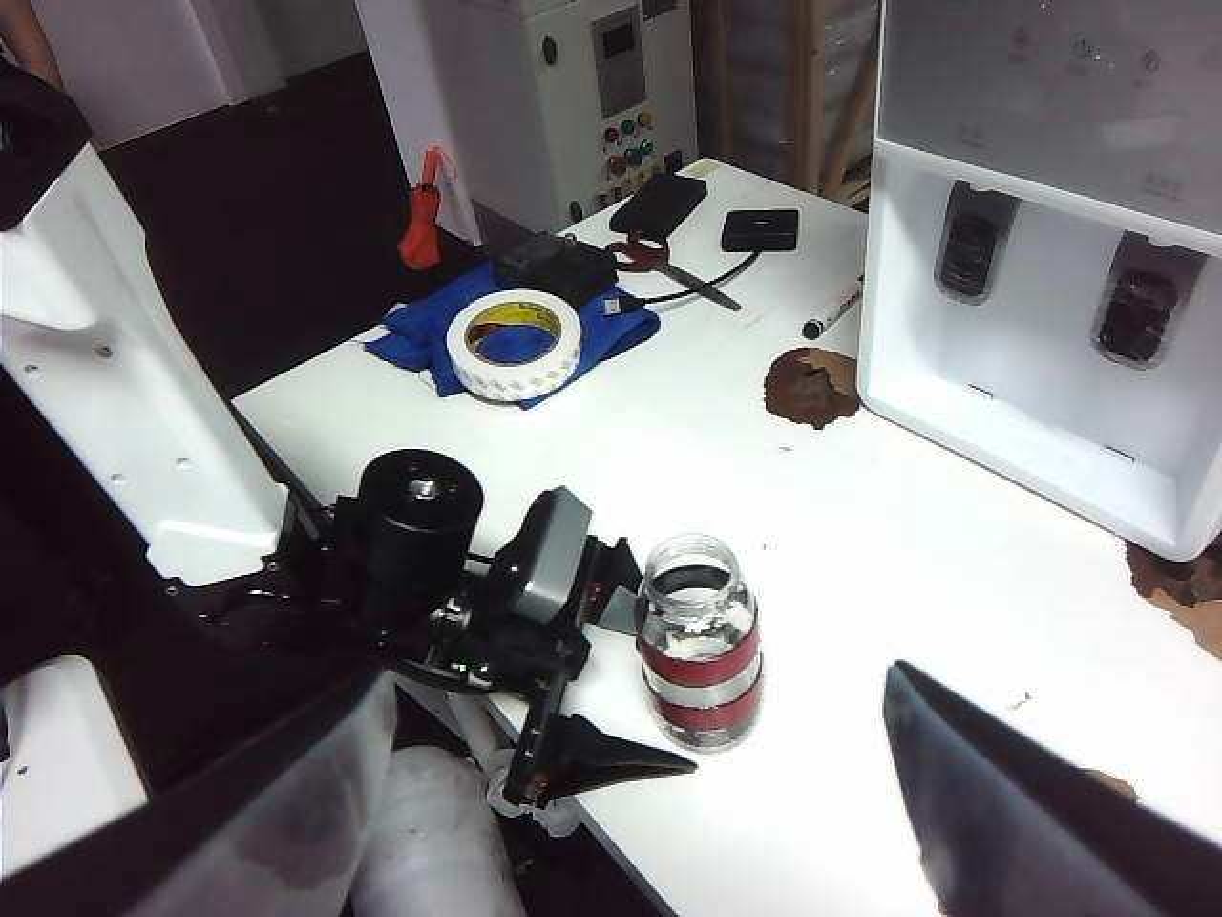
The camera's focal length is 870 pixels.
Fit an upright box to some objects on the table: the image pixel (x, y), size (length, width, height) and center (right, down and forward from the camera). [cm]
- glass jar: [699, 650]; [5.7, 5.2, 12.9]; [5.1, 10.7, 45.6] cm

